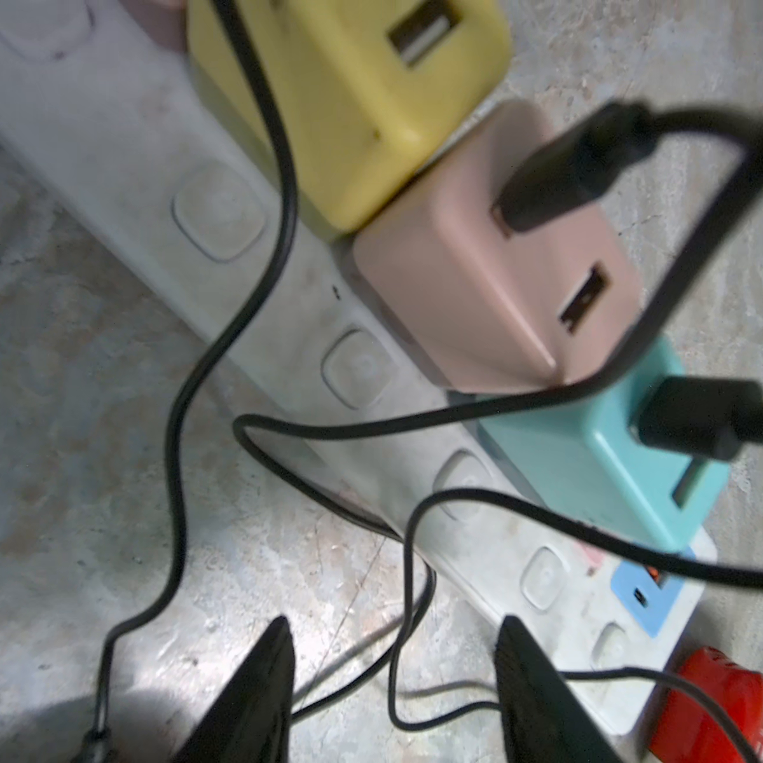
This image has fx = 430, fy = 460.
**Which direction, up or down in its own view, must the hand go to point right at the black connector at (620, 123)?
A: down
B: up**
B

**Left or right: where is the black connector at (620, 123) relative to the jaws?
A: left
B: right**
B

